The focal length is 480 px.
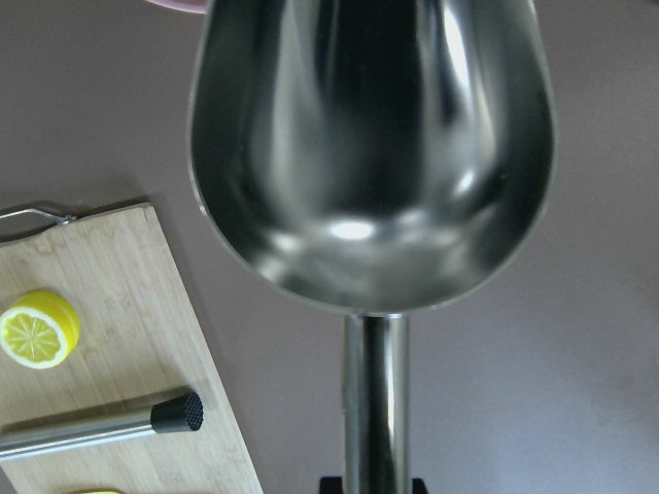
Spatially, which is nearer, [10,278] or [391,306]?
[391,306]

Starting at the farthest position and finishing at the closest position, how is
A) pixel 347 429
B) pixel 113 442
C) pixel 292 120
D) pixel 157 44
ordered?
1. pixel 113 442
2. pixel 157 44
3. pixel 292 120
4. pixel 347 429

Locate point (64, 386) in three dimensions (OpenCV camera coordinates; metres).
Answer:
(-0.234, 0.124, 0.418)

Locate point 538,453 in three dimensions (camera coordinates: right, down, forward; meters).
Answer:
(0.191, 0.192, 0.438)

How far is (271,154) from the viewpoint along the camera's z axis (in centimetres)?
12.6

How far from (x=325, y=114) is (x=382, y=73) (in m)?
0.019

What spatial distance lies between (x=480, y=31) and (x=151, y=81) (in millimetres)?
278

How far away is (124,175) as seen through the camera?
14.55 inches

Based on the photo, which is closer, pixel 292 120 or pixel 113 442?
pixel 292 120

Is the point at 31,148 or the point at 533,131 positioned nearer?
the point at 533,131

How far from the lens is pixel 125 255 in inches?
14.74

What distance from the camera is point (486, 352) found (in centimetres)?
40.6

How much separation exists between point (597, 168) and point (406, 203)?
0.286 metres

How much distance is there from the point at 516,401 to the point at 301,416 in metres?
0.193

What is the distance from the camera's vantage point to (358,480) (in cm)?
10.6

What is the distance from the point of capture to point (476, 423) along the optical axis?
43.0cm

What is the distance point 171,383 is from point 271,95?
349mm

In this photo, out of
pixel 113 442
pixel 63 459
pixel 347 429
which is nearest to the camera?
pixel 347 429

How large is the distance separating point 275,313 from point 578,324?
25.1 centimetres

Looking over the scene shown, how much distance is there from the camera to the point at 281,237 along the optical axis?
0.413 ft

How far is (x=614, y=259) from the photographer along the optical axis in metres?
0.373

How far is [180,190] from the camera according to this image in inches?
14.61

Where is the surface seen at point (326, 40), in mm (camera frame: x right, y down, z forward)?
(-1, -55, 128)
